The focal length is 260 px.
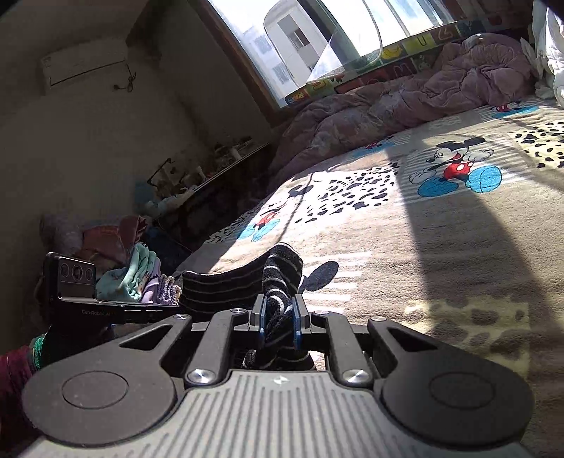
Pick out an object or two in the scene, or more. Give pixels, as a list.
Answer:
- window (335, 35)

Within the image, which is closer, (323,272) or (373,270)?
(373,270)

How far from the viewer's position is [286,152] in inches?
63.16

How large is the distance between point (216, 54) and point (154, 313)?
216.7 cm

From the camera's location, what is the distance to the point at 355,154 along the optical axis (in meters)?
1.04

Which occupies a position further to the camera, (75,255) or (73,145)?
(73,145)

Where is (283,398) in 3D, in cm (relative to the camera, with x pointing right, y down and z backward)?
(0.1, 3.5, -5.0)

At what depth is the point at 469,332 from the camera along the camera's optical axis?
19.5 centimetres

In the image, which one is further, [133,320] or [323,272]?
[323,272]

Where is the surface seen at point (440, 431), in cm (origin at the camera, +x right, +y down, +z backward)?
(3.1, 3.7, -3.3)

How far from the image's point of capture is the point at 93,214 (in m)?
1.51

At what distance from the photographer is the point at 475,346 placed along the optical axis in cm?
17.8

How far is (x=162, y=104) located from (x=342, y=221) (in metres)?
2.23

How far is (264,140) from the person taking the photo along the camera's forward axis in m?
1.96

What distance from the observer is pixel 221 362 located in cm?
6.3

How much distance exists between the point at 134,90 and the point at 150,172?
33.12 inches

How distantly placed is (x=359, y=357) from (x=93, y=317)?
9.86 inches

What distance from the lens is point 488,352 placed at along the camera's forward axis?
165 millimetres
